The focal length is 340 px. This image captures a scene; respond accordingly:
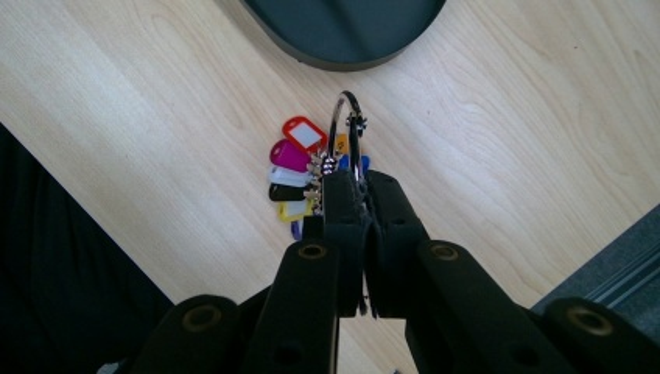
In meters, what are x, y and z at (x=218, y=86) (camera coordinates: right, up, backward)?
(-0.084, 0.076, -0.258)

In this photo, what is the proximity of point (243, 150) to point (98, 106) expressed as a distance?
112 millimetres

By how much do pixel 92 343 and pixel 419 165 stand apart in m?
0.340

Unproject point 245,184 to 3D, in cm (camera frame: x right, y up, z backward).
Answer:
(-6.6, 0.2, -26.6)

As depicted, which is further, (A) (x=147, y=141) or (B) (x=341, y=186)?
(A) (x=147, y=141)

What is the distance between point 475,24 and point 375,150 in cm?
12.7

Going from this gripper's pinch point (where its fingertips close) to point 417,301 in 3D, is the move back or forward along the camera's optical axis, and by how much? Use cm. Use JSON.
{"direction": "back", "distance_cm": 3.8}

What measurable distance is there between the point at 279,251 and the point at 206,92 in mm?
136

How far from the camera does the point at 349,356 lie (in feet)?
0.950

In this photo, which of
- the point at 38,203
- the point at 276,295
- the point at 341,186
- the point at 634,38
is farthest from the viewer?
the point at 38,203

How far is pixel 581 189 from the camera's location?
11.35 inches

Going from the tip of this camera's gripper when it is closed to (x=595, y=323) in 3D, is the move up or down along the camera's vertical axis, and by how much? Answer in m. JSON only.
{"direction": "down", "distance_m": 0.016}

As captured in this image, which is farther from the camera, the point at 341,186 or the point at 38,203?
the point at 38,203

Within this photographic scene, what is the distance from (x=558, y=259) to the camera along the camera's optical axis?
11.57 inches

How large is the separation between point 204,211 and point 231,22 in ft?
0.477

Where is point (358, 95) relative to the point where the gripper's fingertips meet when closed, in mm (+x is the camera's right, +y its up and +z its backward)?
(14, 78, -154)

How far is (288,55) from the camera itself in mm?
258

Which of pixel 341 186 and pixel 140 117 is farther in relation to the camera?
pixel 140 117

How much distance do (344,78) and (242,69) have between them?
3.11 inches

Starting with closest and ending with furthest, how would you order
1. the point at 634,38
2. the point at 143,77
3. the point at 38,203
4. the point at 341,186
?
the point at 341,186, the point at 143,77, the point at 634,38, the point at 38,203

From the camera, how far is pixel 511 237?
0.288m

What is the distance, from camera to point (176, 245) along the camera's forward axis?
26.8cm

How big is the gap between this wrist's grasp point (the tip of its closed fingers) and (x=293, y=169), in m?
0.154

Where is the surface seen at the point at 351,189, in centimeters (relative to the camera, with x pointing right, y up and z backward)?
(0.7, -0.1, -10.5)

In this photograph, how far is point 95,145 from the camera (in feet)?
0.840

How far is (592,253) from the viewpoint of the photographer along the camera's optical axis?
11.65 inches

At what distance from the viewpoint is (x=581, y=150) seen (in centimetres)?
28.4
